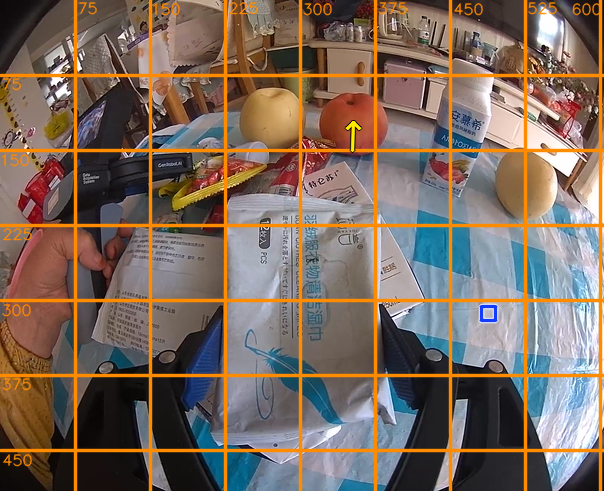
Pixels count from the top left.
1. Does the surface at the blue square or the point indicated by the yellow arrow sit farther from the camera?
the point indicated by the yellow arrow
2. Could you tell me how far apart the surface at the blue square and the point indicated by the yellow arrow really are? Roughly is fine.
214 mm
